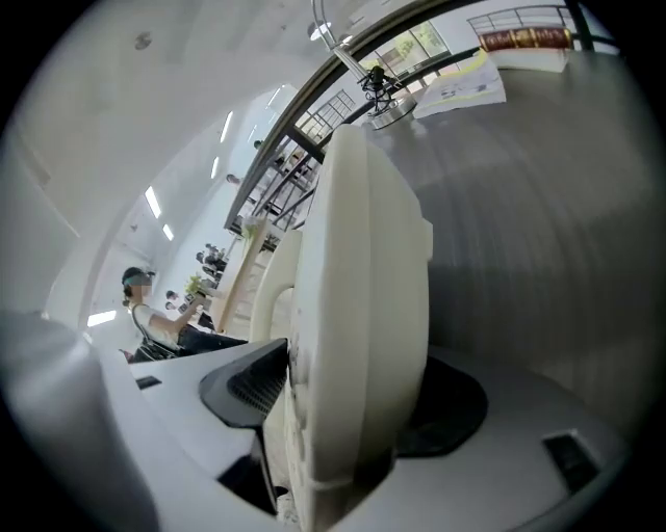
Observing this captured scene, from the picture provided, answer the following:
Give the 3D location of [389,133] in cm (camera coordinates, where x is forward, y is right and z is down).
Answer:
(29.5, 12.9, -31.4)

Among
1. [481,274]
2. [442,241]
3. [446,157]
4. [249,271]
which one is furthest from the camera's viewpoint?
[249,271]

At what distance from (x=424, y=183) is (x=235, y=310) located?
1.054 m

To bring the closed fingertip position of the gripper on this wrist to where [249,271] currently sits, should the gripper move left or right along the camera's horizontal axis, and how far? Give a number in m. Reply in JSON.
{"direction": "left", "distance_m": 0.550}

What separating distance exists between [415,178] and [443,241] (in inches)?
4.53

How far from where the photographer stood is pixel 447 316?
0.354 ft

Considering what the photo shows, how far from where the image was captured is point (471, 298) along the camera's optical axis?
0.324 ft

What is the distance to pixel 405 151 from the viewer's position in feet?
0.753

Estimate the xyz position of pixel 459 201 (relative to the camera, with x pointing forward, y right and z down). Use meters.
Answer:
(0.134, 0.132, -0.069)

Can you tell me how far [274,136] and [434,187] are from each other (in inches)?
34.36

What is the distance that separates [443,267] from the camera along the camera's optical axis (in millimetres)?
126

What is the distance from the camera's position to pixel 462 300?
104mm

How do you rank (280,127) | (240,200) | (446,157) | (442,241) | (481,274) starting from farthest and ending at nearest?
(240,200)
(280,127)
(446,157)
(442,241)
(481,274)

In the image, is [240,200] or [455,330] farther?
[240,200]

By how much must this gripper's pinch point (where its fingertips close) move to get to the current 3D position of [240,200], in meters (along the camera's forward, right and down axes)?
(1.119, -0.847, -0.643)

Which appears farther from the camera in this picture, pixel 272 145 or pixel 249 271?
pixel 249 271

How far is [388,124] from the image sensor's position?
31.9cm

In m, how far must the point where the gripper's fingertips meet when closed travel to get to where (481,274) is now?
0.133

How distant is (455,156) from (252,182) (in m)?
1.266

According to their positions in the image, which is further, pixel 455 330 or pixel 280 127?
pixel 280 127

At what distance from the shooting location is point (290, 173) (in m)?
0.914

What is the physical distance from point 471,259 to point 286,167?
360.2cm

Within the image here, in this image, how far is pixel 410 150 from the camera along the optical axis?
8.67 inches

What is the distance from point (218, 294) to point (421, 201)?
151.0cm

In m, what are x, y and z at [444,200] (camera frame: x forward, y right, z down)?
(0.148, 0.123, -0.074)

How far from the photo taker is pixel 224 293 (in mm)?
1008
